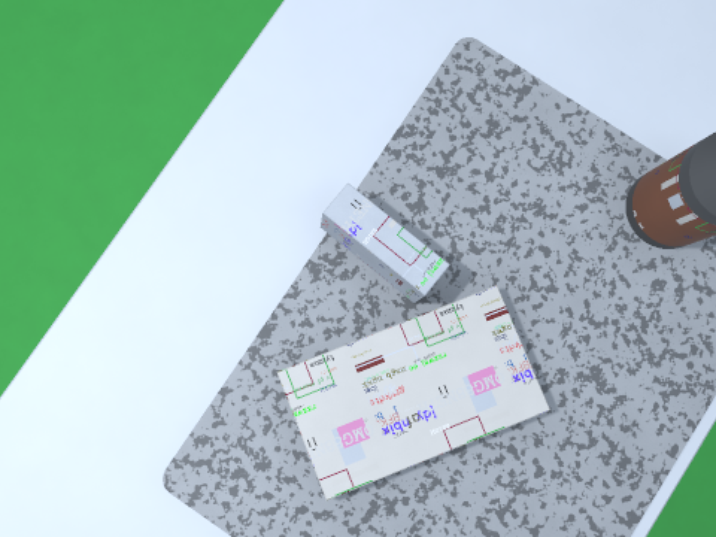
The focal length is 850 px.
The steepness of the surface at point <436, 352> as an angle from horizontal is 0 degrees.
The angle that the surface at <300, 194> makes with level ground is 0 degrees.
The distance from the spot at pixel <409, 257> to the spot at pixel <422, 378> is 4.0 in.
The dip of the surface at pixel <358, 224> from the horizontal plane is 0 degrees.
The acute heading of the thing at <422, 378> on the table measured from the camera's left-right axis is 22 degrees.
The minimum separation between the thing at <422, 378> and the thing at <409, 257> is 0.5 in.
